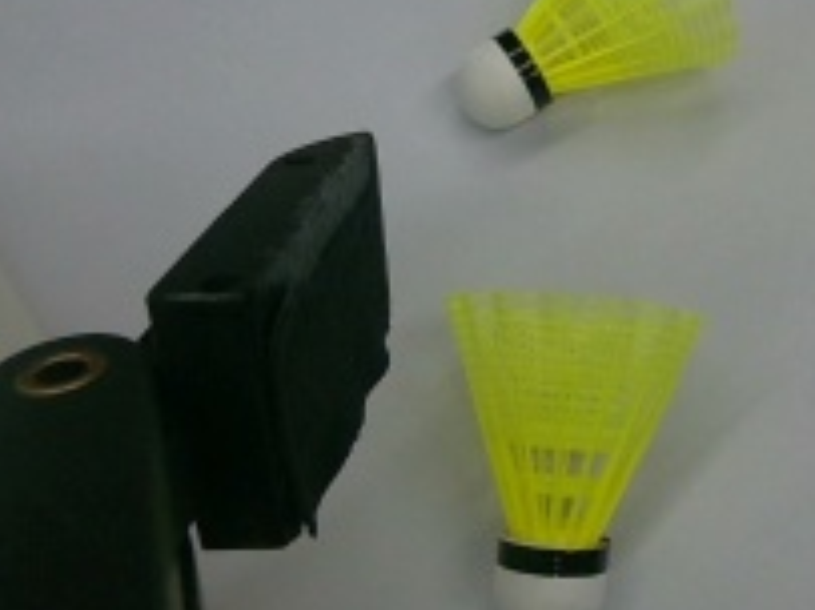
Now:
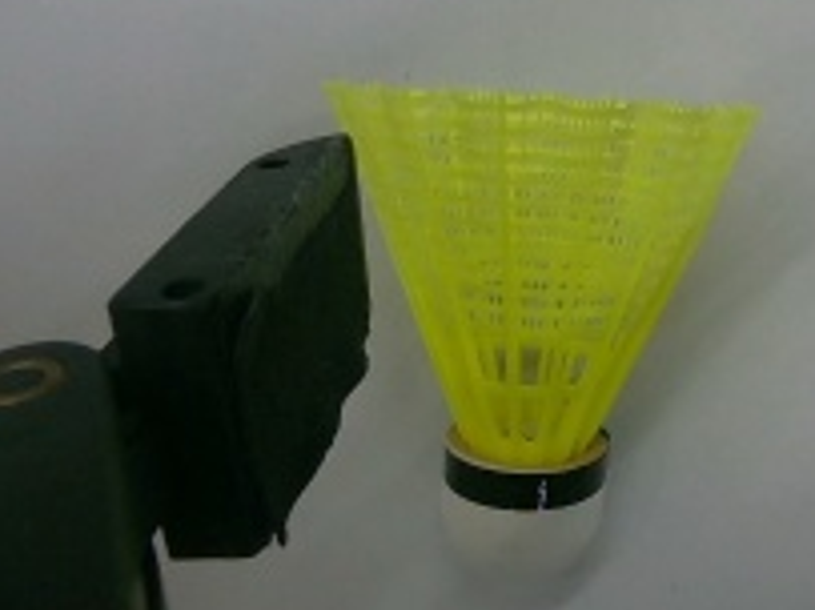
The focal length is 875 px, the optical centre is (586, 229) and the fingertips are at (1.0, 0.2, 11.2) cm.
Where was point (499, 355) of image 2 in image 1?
[542, 460]
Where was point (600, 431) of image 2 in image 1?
[606, 531]
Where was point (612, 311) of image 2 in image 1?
[620, 433]
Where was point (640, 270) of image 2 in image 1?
[639, 407]
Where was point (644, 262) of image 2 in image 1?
[641, 402]
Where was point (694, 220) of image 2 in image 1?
[672, 381]
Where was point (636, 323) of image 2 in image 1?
[635, 451]
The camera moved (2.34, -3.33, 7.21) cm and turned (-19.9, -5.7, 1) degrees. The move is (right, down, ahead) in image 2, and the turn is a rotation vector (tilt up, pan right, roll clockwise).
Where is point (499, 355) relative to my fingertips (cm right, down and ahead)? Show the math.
In image 1: (542, 460)
Lens distortion: small
Without the rotation = (542, 460) rotated by (19.9, 5.7, -1) degrees = (631, 150)
Disparity in y = 150 - 355 = -205 px
Pixels from centre = 150 - 229 = -79 px
Depth = (focal length × move down - pixels from centre × move ahead) / disparity = (875 × (-3.33) - (-79) × 7.21) / (-205) = (-2913.75 - (-569.59)) / (-205) = -2344.16 / (-205) = 11.4 cm
Right of the camera = (x - centre x) × depth / focal length = (499 - 586) × 11.4 / 875 = -1.1 cm
Down from the camera = (y - centre y) × depth / focal length = (355 - 229) × 11.4 / 875 = 1.6 cm
Offset = (right, down, depth) - fingertips = (-1.1, 1.6, 11.4) - (1.0, 0.2, 11.2) = (-2.1, 1.4, 0.2) cm
Is that point where the fingertips would close? maybe
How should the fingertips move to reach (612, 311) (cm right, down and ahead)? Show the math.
In image 1: (620, 433)
Lens distortion: small
Without the rotation = (620, 433) rotated by (19.9, 5.7, -1) degrees = (708, 124)
Disparity in y = 124 - 311 = -187 px
Pixels from centre = 124 - 229 = -105 px
Depth = (focal length × move down - pixels from centre × move ahead) / disparity = (875 × (-3.33) - (-105) × 7.21) / (-187) = (-2913.75 - (-757.05)) / (-187) = -2156.7 / (-187) = 11.5 cm
Right of the camera = (x - centre x) × depth / focal length = (612 - 586) × 11.5 / 875 = 0.3 cm
Down from the camera = (y - centre y) × depth / focal length = (311 - 229) × 11.5 / 875 = 1.1 cm
Offset = (right, down, depth) - fingertips = (0.3, 1.1, 11.5) - (1.0, 0.2, 11.2) = (-0.7, 0.9, 0.3) cm
Is that point where the fingertips would close? yes
